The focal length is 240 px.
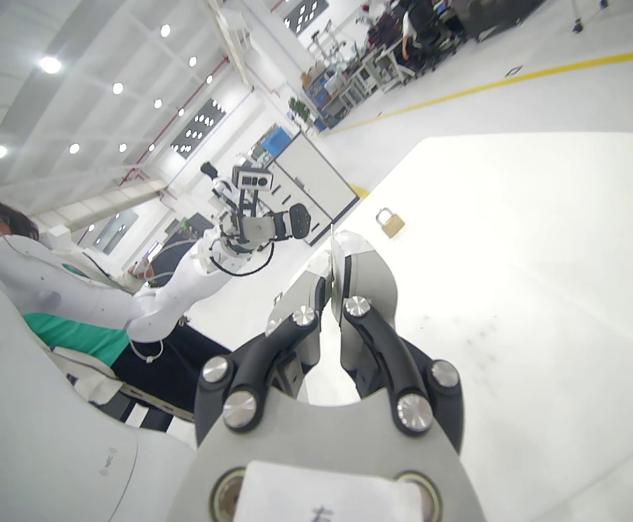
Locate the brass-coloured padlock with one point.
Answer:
(389, 223)

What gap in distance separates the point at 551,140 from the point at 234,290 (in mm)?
4133

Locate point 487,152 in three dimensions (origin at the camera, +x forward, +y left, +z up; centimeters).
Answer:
(43.6, -31.4, 18.4)

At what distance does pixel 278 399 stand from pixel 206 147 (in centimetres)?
741.9

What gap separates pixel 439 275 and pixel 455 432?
324mm

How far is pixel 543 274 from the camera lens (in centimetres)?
25.1

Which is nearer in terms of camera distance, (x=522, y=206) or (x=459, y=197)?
(x=522, y=206)

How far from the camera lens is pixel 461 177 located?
452mm

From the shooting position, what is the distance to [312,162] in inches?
94.62

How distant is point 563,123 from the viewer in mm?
1306

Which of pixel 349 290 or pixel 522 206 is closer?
pixel 349 290

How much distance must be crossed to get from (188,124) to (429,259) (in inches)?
291.39

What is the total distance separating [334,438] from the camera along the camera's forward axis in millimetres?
61

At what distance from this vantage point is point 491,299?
0.913ft

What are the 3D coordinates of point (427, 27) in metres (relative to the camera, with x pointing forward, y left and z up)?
(3.549, -1.695, 3.525)

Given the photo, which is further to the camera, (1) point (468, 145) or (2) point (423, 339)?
(1) point (468, 145)

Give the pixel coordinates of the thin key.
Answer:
[332,237]

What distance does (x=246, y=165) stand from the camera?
41.7 cm

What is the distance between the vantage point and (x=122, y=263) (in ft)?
19.69
